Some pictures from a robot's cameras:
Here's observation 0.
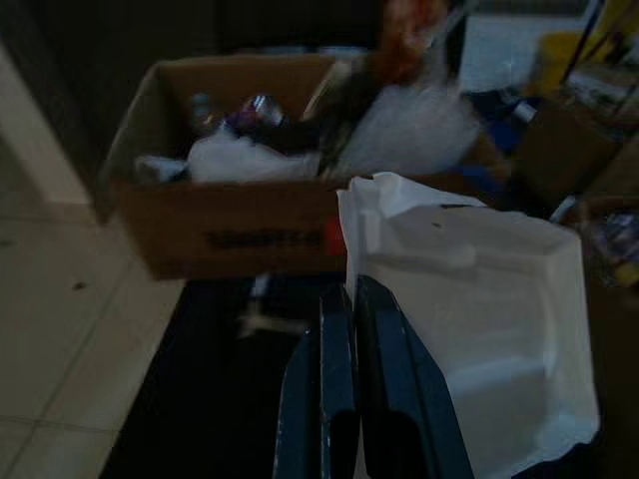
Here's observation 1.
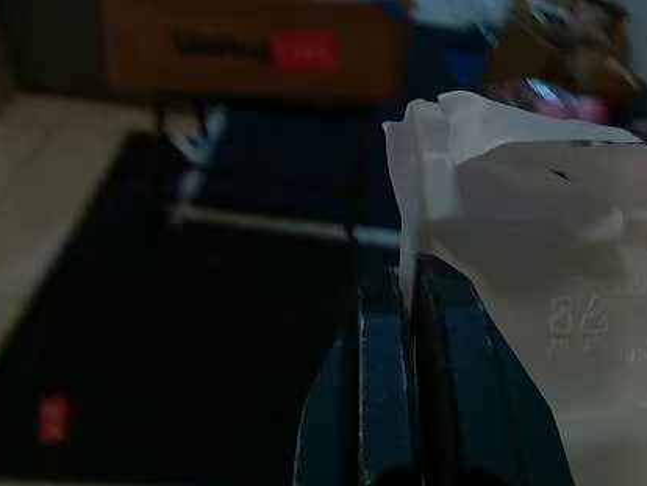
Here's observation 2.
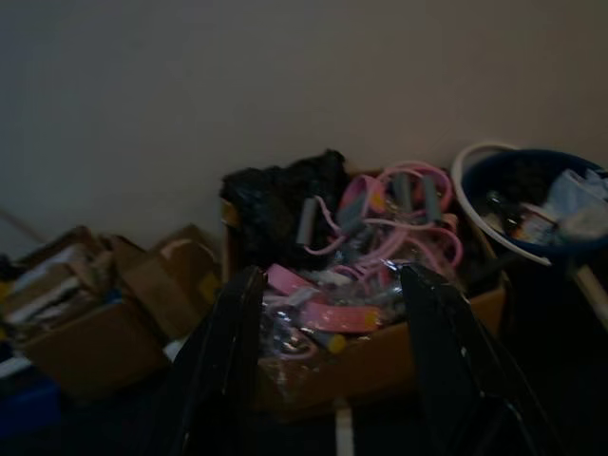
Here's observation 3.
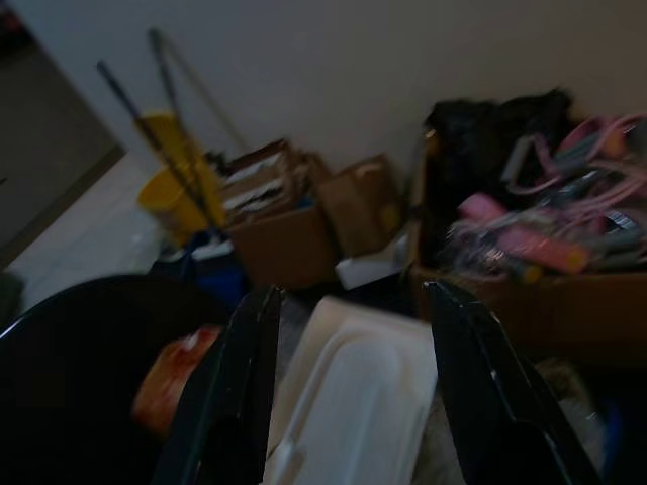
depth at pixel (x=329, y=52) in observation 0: 699mm.
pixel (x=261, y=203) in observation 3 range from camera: 1054mm.
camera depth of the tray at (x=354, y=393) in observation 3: 365mm.
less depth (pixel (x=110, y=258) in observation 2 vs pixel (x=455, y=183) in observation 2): Pixel (x=455, y=183) in observation 2.
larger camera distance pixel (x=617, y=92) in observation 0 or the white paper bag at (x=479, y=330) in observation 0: Pixel (x=617, y=92) in observation 0.
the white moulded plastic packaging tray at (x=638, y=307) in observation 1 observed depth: 137mm.
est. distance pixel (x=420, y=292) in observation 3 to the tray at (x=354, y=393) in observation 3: 415mm.
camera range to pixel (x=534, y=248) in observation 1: 123mm.
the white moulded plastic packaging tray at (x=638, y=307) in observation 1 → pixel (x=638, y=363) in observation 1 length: 12mm.
